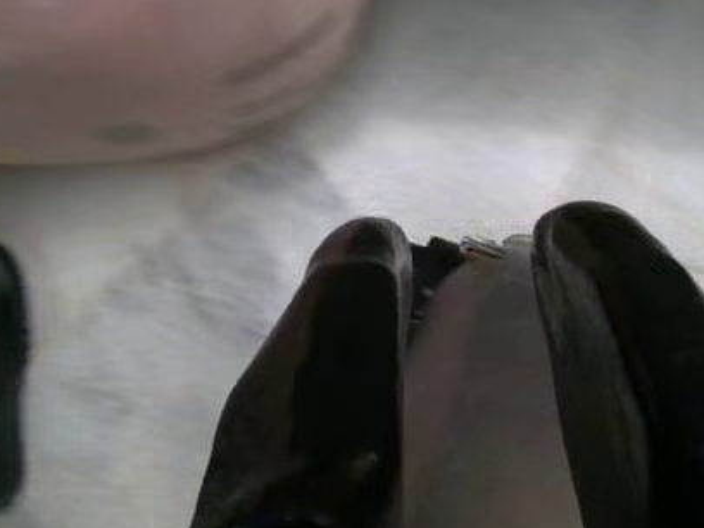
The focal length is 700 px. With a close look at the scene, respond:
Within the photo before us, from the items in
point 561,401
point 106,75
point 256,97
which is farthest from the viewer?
point 256,97

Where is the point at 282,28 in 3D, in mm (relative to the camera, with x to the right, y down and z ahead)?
(-35, -119, 347)

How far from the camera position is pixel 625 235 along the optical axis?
80 mm

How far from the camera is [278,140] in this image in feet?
1.702

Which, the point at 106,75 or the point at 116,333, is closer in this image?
the point at 106,75

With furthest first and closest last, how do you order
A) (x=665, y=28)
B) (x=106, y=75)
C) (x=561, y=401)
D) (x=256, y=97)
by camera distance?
(x=665, y=28), (x=256, y=97), (x=106, y=75), (x=561, y=401)

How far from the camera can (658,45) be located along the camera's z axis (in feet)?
1.670

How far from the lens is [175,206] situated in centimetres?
52.3

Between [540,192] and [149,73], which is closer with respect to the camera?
[149,73]

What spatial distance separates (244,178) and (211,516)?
0.470m

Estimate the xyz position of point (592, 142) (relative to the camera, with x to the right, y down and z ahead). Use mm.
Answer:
(181, -92, 511)

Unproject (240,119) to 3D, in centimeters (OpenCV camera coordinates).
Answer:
(-6.9, -9.2, 43.6)

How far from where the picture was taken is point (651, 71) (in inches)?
20.03

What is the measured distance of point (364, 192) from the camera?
0.515 meters

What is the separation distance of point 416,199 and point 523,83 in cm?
11.9

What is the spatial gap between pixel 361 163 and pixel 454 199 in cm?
7.4

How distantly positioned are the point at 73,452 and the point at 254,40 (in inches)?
13.56

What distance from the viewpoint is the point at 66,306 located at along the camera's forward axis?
52.5 cm

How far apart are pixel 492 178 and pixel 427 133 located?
0.059 meters

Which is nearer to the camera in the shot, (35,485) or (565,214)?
(565,214)

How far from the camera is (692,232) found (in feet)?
1.669

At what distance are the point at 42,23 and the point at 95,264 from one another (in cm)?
26.3

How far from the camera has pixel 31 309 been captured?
526 millimetres
